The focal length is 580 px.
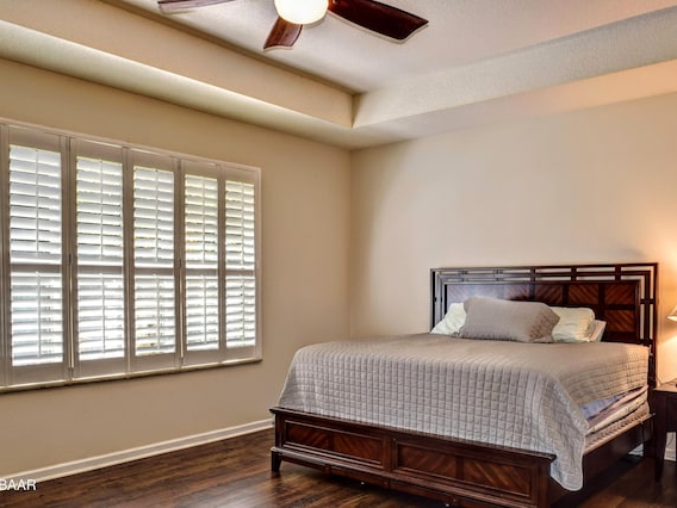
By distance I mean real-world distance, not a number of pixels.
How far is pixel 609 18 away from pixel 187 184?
303 centimetres

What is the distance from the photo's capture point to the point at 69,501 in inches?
126

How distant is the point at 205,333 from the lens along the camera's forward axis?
176 inches

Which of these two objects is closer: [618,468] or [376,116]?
[618,468]

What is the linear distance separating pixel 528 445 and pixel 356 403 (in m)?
1.02

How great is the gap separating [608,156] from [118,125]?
3610 mm

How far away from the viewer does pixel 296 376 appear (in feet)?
12.3

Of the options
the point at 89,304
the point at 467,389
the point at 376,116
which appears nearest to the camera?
the point at 467,389

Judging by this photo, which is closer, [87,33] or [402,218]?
[87,33]

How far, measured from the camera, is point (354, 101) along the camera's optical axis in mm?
5026

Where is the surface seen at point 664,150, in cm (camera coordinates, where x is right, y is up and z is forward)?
(232, 74, 418)

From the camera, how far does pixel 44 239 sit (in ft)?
11.6

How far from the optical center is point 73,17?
3165 mm

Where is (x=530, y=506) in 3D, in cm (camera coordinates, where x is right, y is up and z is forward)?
(90, -118, 272)

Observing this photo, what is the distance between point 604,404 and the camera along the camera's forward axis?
3.28m

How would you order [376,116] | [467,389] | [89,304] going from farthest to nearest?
[376,116], [89,304], [467,389]

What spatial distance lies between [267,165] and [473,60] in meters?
1.93

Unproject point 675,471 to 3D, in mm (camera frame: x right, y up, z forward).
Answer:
(2170, -1403, 3780)

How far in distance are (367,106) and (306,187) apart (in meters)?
0.99

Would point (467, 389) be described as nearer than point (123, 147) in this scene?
Yes

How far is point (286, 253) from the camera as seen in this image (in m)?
5.23

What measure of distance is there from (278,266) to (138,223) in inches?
56.8

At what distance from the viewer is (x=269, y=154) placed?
509cm
